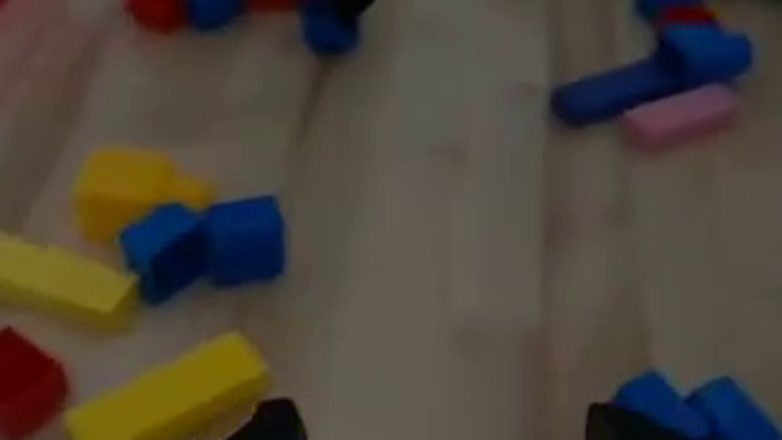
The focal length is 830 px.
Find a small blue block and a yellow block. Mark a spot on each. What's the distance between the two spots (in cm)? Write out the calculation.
Small blue block: at (161, 240), depth: about 34.4 cm
Yellow block: at (207, 385), depth: about 31.9 cm
Offset across the image: about 6.3 cm
Depth offset = 34.4 - 31.9 = 2.5 cm
Total distance = sqrt(offset across the image^2 + depth offset^2) = sqrt(6.3^2 + 2.5^2) = 6.8 cm
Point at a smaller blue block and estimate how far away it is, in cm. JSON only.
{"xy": [745, 431], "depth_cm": 30.8}
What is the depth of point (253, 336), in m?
0.356
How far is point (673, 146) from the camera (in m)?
0.472
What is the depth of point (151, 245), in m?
0.343
